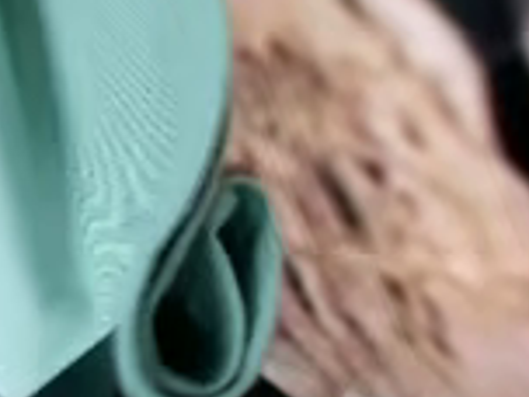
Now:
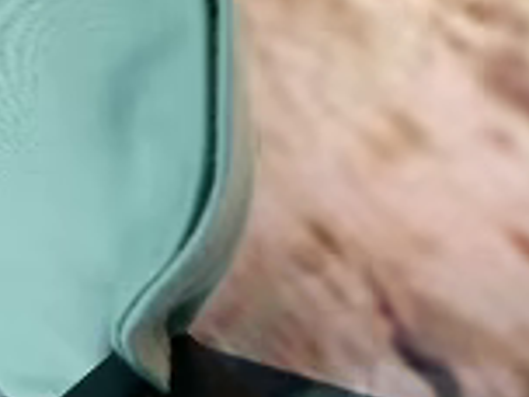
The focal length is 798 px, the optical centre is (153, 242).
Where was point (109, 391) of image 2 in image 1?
on the gripper
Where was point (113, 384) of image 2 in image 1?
on the gripper
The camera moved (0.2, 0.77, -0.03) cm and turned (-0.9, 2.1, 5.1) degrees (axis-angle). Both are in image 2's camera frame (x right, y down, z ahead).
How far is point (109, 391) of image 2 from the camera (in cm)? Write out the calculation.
Same point in image 1: it moves with the camera, so can't triangulate
Depth by eye ≈ 15.4 cm
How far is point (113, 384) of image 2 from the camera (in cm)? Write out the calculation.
Same point in image 1: it moves with the camera, so can't triangulate
Depth by eye ≈ 15.7 cm
